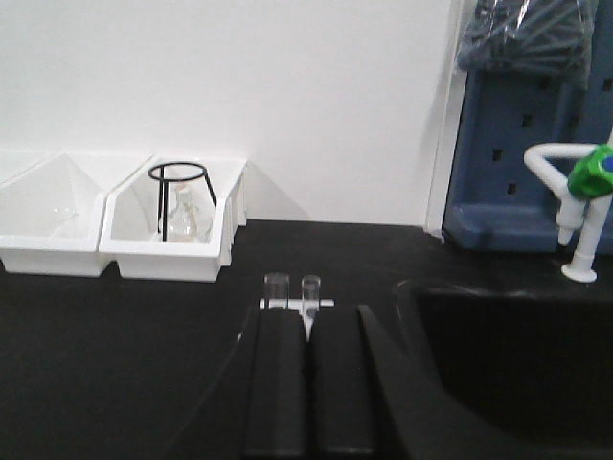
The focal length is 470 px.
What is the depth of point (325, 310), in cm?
11.4
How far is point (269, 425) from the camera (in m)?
0.076
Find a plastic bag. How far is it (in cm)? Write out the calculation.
Location: (533, 37)
Edge pixels: (465, 31), (591, 44)
Size in the image = √((591 − 465)² + (44 − 31)²) = 127 px
True size ≈ 16.0 cm
Distance = focal length × true size / size in the image = 470 × 16.0 / 127 = 59.2 cm
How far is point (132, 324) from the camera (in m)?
0.561
